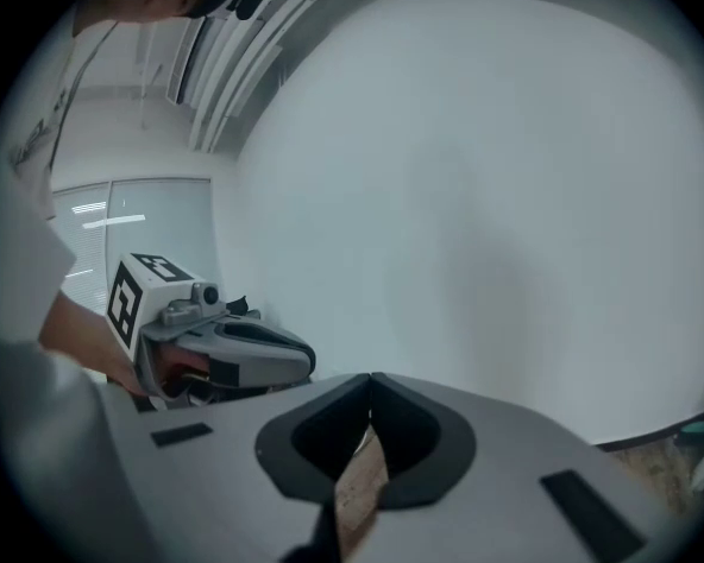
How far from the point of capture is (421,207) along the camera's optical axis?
0.569 m

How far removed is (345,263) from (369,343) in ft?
1.316

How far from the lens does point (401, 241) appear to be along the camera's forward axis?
25.32 inches

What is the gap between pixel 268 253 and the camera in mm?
1317

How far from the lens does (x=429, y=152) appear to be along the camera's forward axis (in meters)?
0.508

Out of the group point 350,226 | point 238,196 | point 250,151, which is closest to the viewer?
point 350,226

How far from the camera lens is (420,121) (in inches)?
19.58

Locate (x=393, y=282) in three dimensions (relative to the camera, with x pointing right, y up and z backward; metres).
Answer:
(0.162, -0.002, -0.695)

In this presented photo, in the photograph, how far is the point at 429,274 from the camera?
1.948ft

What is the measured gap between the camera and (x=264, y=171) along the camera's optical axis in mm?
1218

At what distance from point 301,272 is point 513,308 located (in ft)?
3.384

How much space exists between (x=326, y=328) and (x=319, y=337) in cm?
11.6

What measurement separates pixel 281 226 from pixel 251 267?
0.680 meters

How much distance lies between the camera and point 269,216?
123.5 cm

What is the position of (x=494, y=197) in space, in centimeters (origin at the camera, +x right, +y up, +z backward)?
(41.8, 25.4, -41.5)

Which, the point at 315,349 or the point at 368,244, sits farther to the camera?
the point at 315,349

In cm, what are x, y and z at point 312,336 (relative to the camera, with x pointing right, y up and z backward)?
(-25.9, -35.5, -112.1)

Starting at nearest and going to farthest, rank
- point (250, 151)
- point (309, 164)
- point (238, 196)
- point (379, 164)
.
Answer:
point (379, 164) < point (309, 164) < point (250, 151) < point (238, 196)

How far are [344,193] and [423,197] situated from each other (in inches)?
14.80

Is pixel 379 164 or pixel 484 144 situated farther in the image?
pixel 379 164

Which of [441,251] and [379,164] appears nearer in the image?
[441,251]

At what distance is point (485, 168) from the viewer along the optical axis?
41.0 centimetres

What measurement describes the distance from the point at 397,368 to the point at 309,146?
1250 mm
